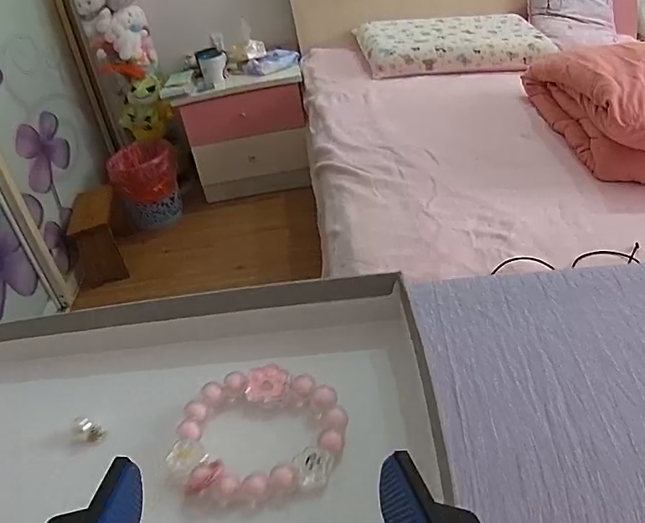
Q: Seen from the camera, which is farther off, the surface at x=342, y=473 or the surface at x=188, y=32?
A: the surface at x=188, y=32
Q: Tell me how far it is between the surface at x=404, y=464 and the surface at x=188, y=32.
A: 2.142 metres
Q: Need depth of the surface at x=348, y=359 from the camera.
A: 0.279 metres
